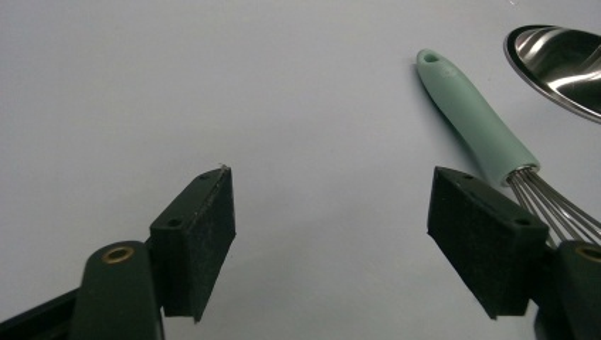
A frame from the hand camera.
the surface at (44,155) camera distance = 6.4 in.
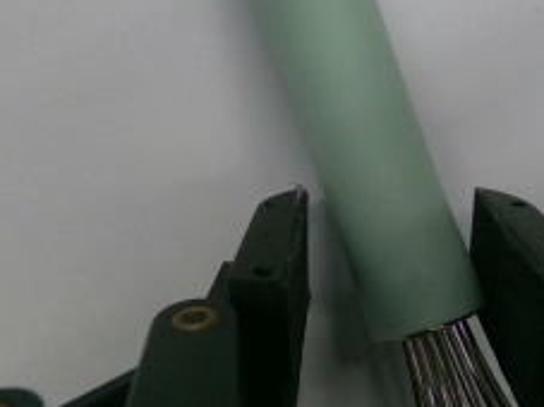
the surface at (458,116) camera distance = 4.7 in.
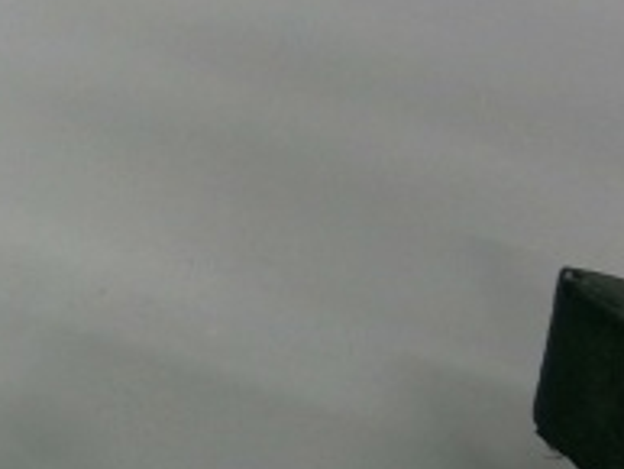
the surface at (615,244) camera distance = 5.4 in.
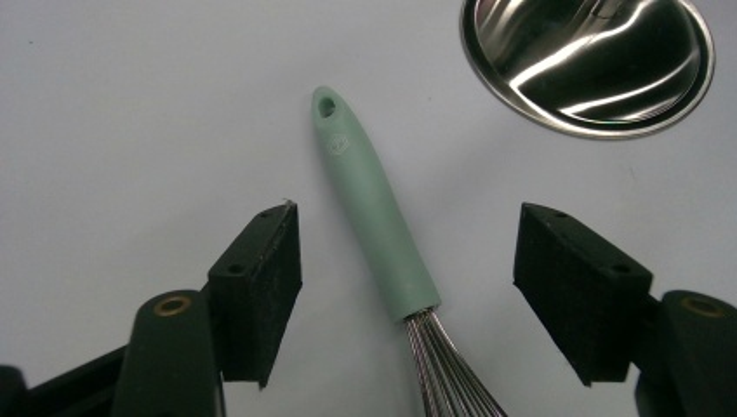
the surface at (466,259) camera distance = 7.1 in.
